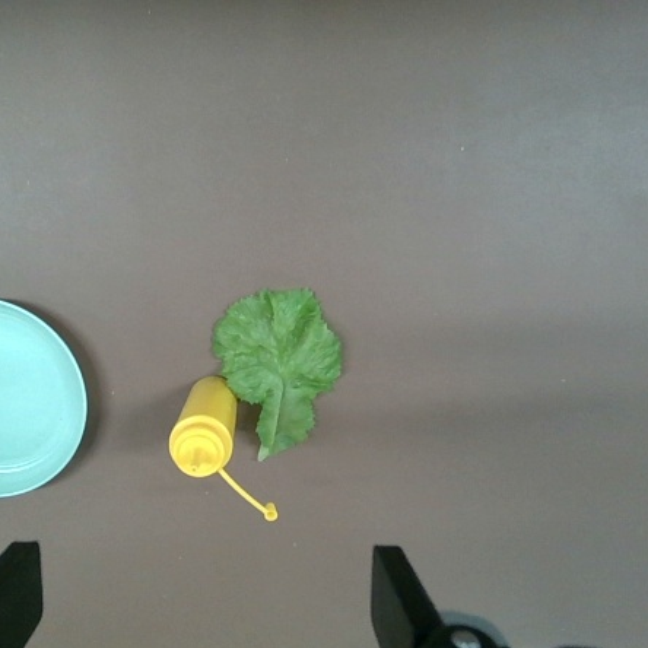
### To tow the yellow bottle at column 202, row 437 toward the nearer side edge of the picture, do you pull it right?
no

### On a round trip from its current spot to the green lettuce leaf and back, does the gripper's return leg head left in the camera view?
yes

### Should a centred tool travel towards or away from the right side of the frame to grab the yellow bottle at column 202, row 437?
away from

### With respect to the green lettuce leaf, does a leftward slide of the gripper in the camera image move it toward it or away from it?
away from it

